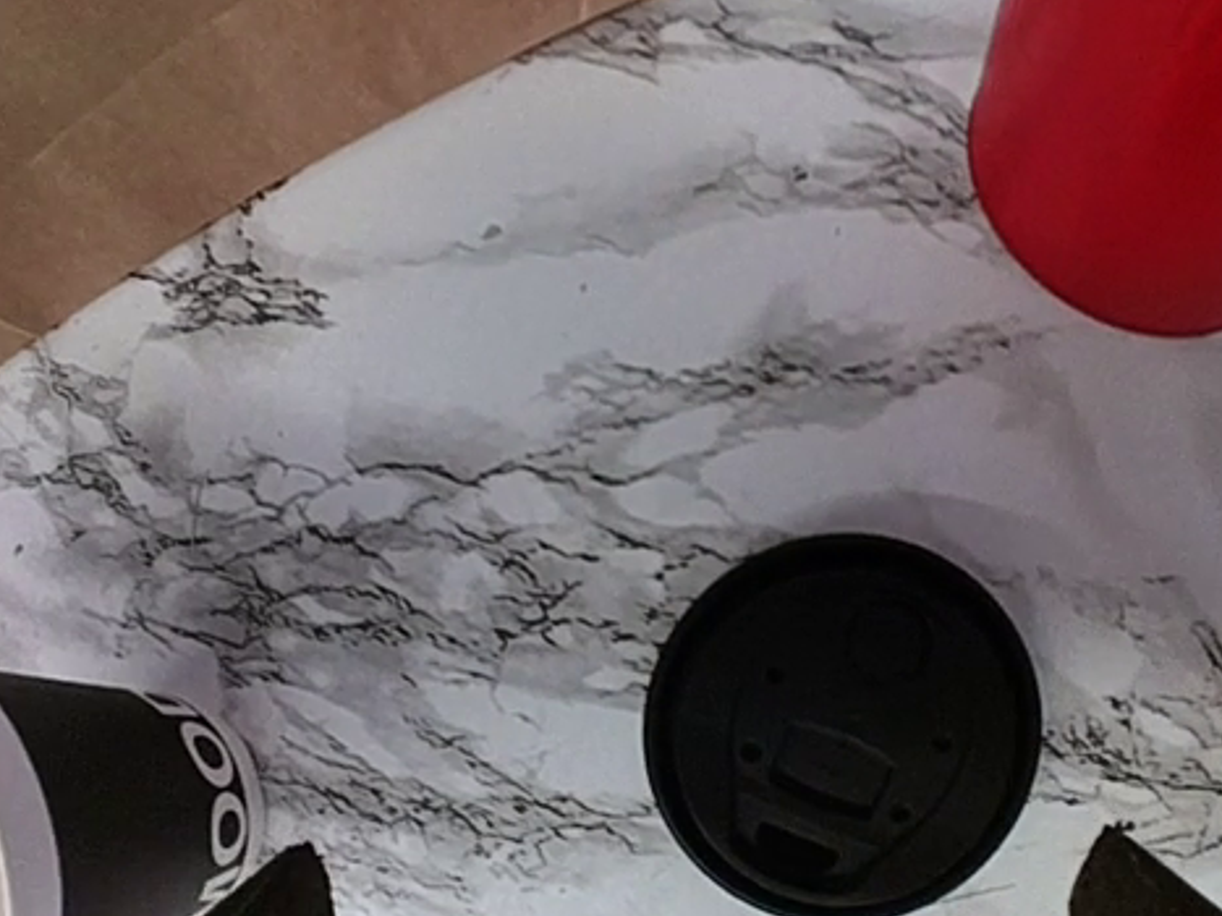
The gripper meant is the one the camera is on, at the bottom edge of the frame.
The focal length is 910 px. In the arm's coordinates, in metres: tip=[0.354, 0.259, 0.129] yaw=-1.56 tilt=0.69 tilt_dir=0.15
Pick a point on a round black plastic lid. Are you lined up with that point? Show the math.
Round black plastic lid: at (841, 700)
Spot straight below the gripper: (752, 794)
Error right in the image ~ 0.018 m
Error up in the image ~ 0.019 m
Image right, in the arm's axes = (cos(yaw), sin(yaw)) = (cos(-1.56), sin(-1.56)) = (0.011, -1.000)
Image up, in the arm's axes = (-sin(yaw), cos(yaw)) = (1.000, 0.011)
Move = error right * image right + error up * image up = 0.018 * (0.011, -1.000) + 0.019 * (1.000, 0.011) = (0.019, -0.018) m
Goal = tip + move = (0.354, 0.259) + (0.019, -0.018) = (0.373, 0.241) m
Length of the move = sqrt(0.019**2 + (-0.018)**2) = 0.026 m
Lined up (within 0.02 m)? 0.026 >= 0.02, so no
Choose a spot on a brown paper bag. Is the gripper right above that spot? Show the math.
Brown paper bag: at (137, 24)
Spot straight below the gripper: (752, 794)
Error right in the image ~ -0.146 m
Error up in the image ~ 0.178 m
Image right, in the arm's axes = (cos(yaw), sin(yaw)) = (cos(-1.56), sin(-1.56)) = (0.011, -1.000)
Image up, in the arm's axes = (-sin(yaw), cos(yaw)) = (1.000, 0.011)
Move = error right * image right + error up * image up = -0.146 * (0.011, -1.000) + 0.178 * (1.000, 0.011) = (0.176, 0.148) m
Goal = tip + move = (0.354, 0.259) + (0.176, 0.148) = (0.530, 0.407) m
Length of the move = sqrt(0.176**2 + 0.148**2) = 0.230 m
Lined up (within 0.02 m)? 0.230 >= 0.02, so no
